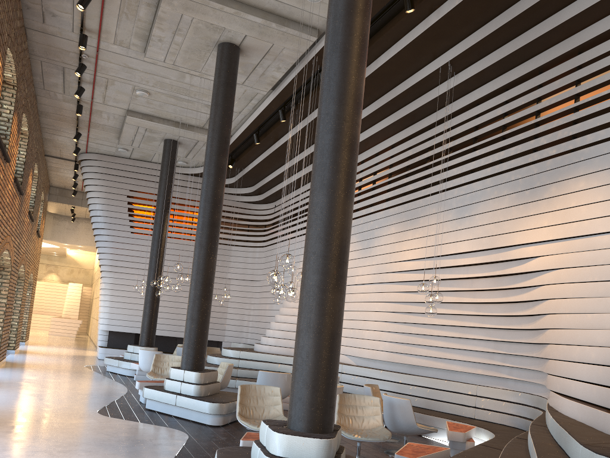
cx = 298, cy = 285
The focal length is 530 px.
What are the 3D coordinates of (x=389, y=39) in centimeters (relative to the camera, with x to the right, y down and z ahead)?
(137, -370, 788)

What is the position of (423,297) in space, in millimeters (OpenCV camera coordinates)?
(2102, 192, 8878)

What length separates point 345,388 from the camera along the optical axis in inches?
402

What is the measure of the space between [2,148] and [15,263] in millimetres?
5019

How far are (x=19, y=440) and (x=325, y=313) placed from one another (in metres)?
3.90

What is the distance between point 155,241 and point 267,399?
7849mm

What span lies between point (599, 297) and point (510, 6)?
378cm

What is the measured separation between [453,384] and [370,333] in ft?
6.52

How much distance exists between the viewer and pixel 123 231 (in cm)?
1602

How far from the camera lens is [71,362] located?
1440cm

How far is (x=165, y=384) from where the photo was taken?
8.17 metres

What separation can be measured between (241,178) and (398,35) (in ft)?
27.5

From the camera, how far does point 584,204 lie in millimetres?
6079

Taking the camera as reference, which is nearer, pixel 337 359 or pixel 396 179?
pixel 337 359

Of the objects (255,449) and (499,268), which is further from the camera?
(499,268)

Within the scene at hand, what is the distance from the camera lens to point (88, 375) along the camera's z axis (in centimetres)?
1192

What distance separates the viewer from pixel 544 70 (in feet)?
22.9

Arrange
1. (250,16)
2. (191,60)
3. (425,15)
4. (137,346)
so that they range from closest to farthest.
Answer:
(425,15)
(250,16)
(191,60)
(137,346)

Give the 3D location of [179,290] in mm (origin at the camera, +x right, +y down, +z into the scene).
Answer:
(-2170, 77, 9553)

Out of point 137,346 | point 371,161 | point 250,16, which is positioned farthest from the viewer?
point 137,346

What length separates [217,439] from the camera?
22.2 ft

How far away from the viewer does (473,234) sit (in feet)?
25.3

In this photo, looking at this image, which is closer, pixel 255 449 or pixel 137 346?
pixel 255 449
